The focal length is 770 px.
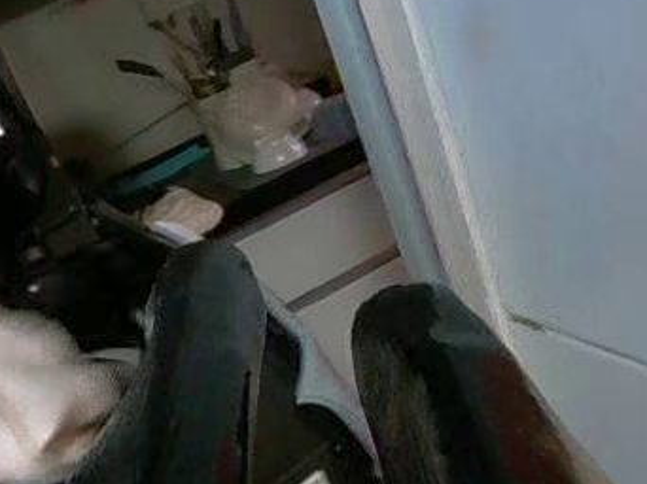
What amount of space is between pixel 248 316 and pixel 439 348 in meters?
0.03

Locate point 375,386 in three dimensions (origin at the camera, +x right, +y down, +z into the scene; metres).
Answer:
(0.006, 0.017, 0.092)

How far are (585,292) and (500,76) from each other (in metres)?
0.09

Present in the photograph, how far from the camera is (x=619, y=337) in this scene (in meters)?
0.29

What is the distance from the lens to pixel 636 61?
9.49 inches

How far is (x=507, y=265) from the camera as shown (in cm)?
34.0

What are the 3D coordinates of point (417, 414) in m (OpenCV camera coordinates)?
(0.009, 0.017, 0.075)

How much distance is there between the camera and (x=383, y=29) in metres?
0.33

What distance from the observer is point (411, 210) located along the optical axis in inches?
15.08

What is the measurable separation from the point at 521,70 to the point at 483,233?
0.277 feet

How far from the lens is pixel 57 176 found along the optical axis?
69.7cm

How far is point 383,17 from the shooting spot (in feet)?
1.07

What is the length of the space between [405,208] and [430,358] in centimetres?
31.1

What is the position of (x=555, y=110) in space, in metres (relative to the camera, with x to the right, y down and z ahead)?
(0.081, -0.046, 0.278)

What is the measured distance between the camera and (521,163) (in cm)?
30.6

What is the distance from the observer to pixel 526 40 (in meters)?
0.28

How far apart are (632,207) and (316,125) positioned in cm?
102.8
